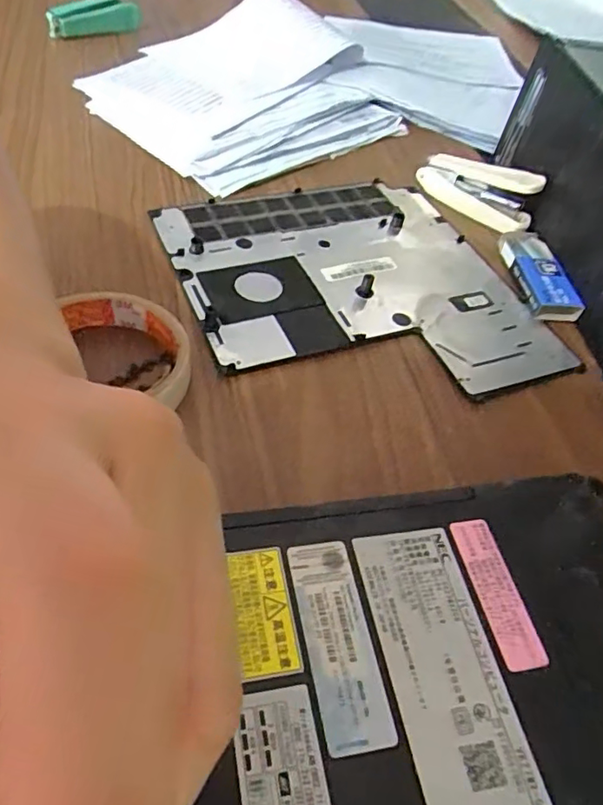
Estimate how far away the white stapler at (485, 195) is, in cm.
43.2
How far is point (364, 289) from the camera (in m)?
0.366
